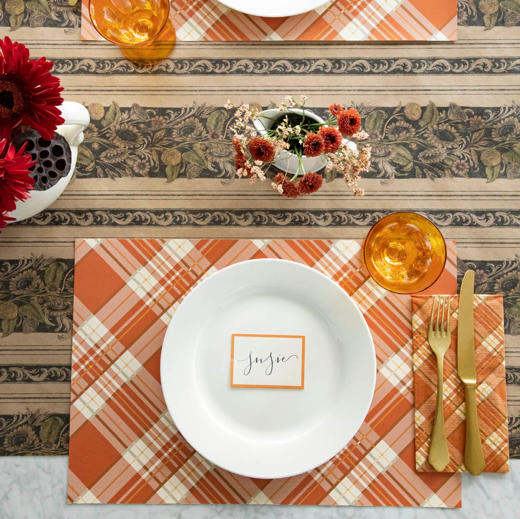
Input: Give me the width of the white dinner plate located at x=270, y=410, please. Report lengths in inches. Roughly is fine. Leave out the unit.
Output: 10
Input: How long does the gold knife measure from end to end (inches)? Roughly is fine. Leave out the unit.
Output: 9
Input: Measure longest side of the gold fork. Report lengths in inches. Roughly is fine. Leave out the unit.
Output: 8
Input: Confirm or deny: the gold knife is wider than 1.6 inches. Yes or no?
Output: no
Input: From the image, estimate how long the orange plaid napkin located at x=455, y=387 really is. Report lengths in inches. Roughly is fine. Leave out the unit.
Output: 8
Input: will need to grip the orange plaid napkin located at x=455, y=387, how wide is it
Report lengths in inches. Roughly is fine. Leave out the unit.
Output: 4
Input: Report the depth value at the white ceramic vase located at x=73, y=141. Report lengths in inches. Roughly is fine. Leave out the unit.
Output: 29
